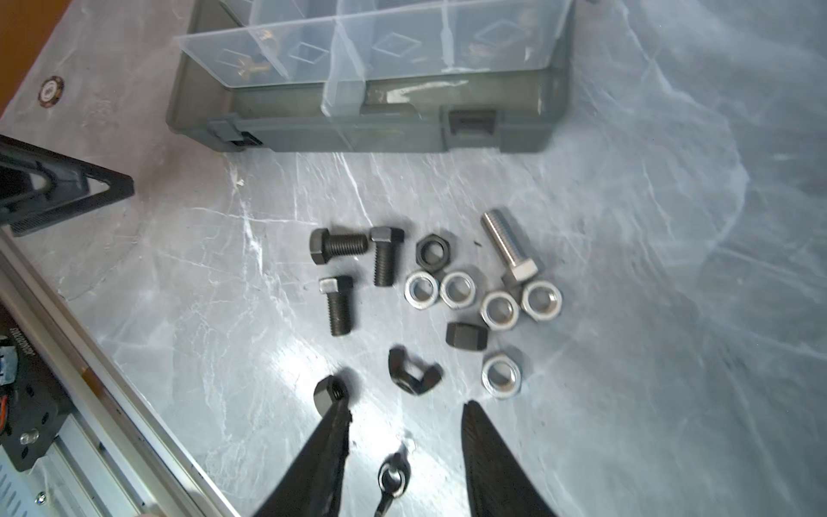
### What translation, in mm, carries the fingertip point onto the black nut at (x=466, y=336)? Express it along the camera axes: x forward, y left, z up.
84, -40, 1

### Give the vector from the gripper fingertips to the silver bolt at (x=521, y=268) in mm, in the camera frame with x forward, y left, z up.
82, -72, 40

